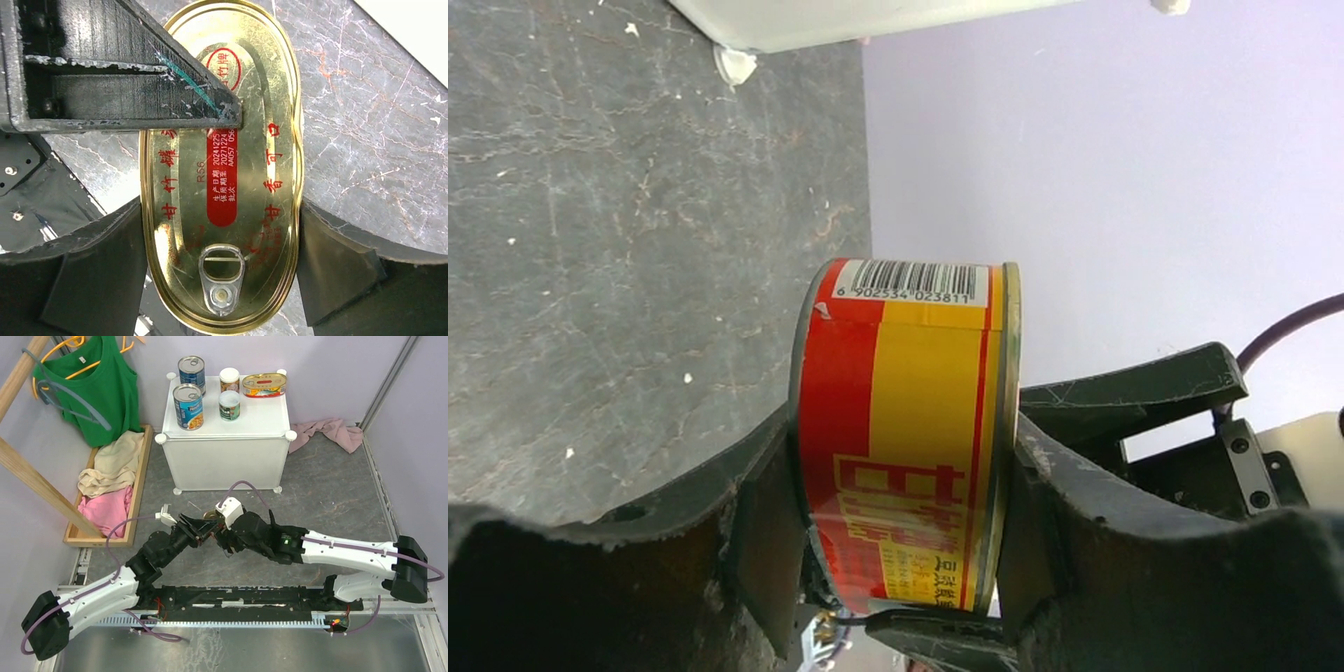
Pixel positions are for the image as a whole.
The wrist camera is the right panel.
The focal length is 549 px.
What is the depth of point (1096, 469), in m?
0.092
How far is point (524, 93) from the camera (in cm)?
23.4
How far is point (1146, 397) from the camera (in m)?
0.195
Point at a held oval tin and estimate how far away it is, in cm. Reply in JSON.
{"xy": [911, 435], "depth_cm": 10.2}
